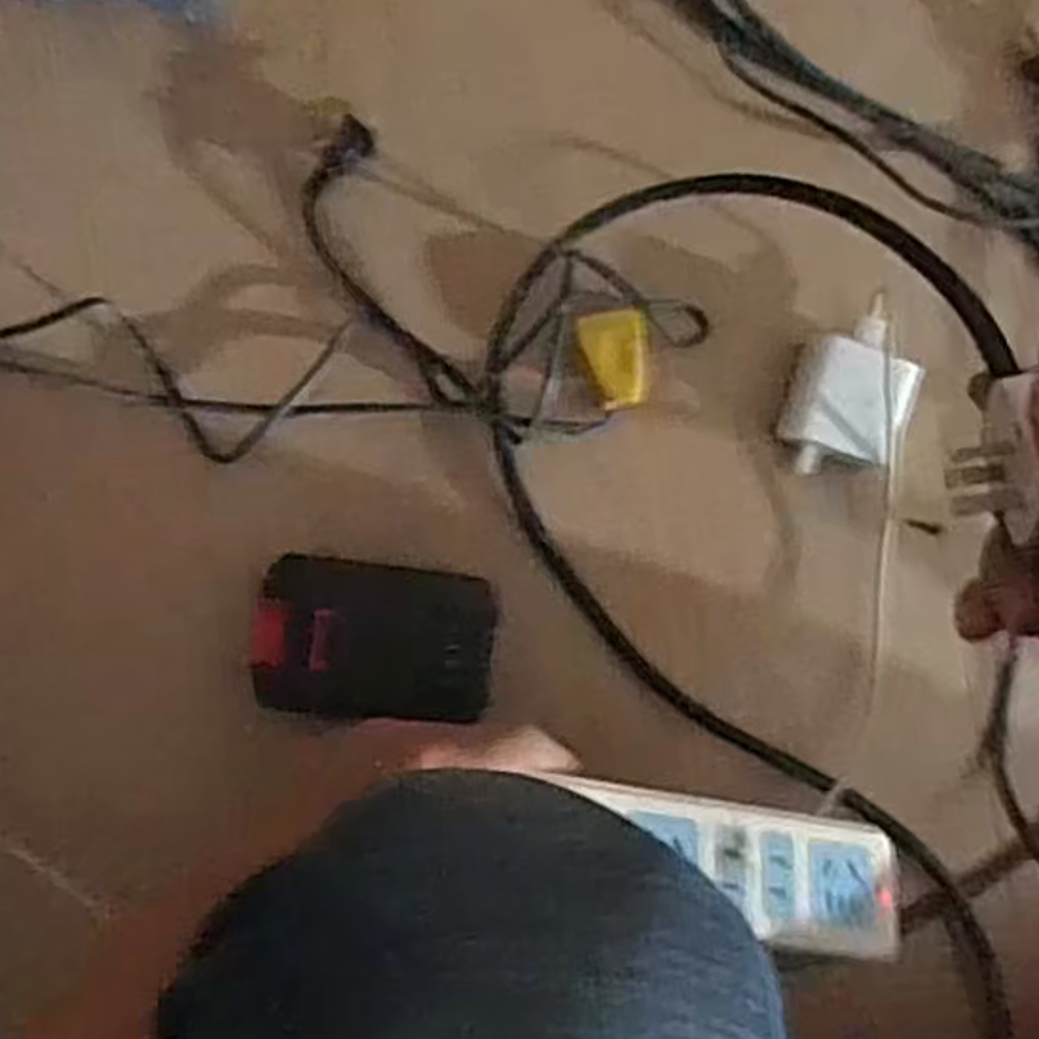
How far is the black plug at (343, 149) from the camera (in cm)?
62.5
